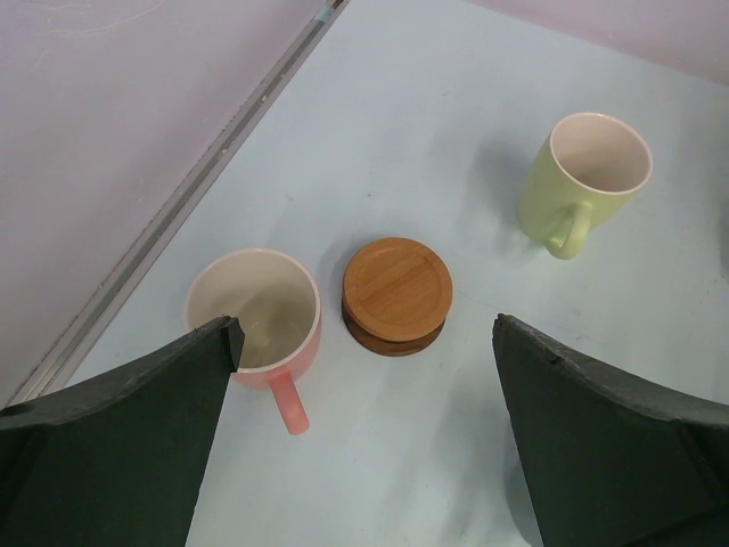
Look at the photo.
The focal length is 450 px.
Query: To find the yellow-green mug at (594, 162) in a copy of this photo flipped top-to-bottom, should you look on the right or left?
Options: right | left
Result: right
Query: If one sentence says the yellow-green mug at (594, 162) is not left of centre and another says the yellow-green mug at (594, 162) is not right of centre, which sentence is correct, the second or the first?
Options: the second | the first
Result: the first
